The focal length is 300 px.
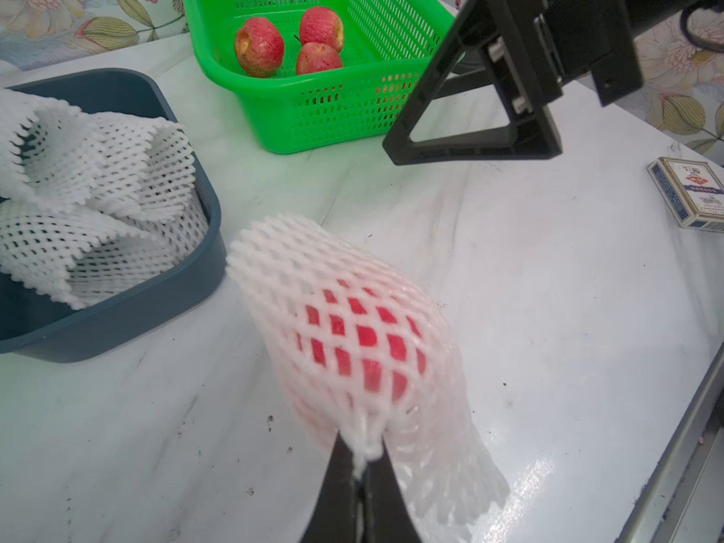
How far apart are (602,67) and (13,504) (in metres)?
0.358

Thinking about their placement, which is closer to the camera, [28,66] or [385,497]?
[385,497]

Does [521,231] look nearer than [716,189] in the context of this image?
Yes

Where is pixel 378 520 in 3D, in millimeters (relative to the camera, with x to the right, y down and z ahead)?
(3, 45, 60)

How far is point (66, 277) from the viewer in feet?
0.532

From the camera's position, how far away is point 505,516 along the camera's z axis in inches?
7.87

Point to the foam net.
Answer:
(342, 263)

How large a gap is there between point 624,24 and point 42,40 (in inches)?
24.25

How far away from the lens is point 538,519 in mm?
201

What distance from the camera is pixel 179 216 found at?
221mm

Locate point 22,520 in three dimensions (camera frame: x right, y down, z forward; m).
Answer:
(-0.195, 0.134, 0.176)

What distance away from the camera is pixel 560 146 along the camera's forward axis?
0.381ft

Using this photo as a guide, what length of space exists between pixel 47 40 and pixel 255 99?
0.378 meters

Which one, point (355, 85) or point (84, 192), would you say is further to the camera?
point (355, 85)

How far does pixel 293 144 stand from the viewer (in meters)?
0.318

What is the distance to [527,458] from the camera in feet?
0.712

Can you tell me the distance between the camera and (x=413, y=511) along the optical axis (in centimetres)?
10.3

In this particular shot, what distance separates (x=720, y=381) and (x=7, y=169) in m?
0.522
